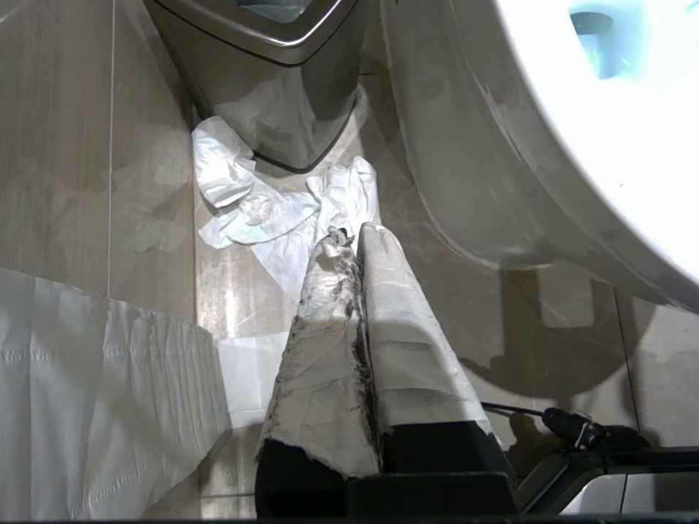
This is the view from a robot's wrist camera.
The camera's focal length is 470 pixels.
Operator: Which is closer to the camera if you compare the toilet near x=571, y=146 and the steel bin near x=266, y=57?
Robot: Going with the toilet.
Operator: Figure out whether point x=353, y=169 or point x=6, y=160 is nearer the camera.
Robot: Point x=6, y=160 sits closer.
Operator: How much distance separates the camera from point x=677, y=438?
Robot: It's 0.664 m away.
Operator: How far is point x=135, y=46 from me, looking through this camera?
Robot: That's 0.482 m.
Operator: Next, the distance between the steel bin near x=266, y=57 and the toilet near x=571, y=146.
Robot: roughly 0.316 m
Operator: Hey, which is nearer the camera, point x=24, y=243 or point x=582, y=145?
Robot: Point x=582, y=145.
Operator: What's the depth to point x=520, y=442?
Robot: 0.648 m or so.
